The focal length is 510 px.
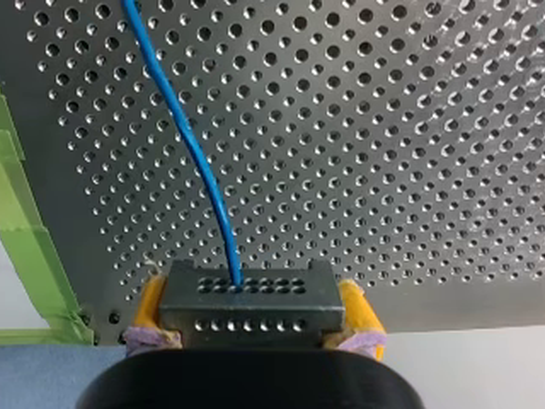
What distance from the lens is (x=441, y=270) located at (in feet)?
1.406

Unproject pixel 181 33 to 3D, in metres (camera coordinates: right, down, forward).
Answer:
(-0.056, -0.105, 0.315)

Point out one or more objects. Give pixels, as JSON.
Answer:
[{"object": "cable", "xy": [189, 145]}, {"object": "black connector", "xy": [249, 299]}]

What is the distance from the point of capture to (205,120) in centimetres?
34.9

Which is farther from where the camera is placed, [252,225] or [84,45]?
[252,225]

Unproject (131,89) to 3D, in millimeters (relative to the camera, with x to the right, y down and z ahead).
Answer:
(-92, -76, 336)

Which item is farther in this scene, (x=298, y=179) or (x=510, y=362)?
(x=510, y=362)

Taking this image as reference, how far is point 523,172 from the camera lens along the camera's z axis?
1.227 feet

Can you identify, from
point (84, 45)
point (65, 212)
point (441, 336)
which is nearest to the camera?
point (84, 45)

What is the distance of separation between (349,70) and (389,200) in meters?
0.109

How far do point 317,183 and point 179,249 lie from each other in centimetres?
12.7

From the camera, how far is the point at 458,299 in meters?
0.448

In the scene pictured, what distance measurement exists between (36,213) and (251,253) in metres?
0.173

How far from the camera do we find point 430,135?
14.03 inches

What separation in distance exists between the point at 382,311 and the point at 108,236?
245mm

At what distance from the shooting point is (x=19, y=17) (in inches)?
12.15

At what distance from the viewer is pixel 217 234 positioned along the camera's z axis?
16.14 inches

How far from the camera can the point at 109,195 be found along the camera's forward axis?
385 millimetres
